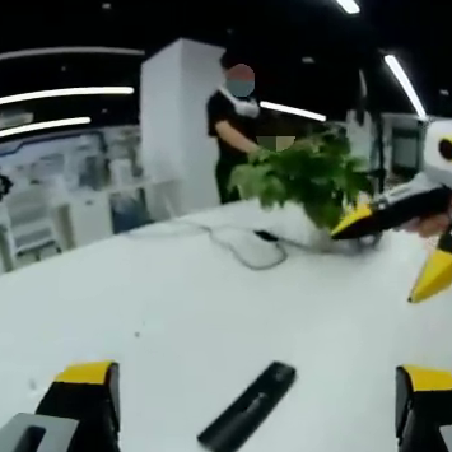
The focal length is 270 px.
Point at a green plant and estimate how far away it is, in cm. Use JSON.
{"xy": [316, 173], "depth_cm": 63.2}
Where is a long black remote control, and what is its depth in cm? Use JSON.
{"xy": [228, 432], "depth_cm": 21.9}
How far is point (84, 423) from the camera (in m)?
0.05
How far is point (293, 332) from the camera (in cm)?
39.8
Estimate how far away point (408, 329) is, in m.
0.37
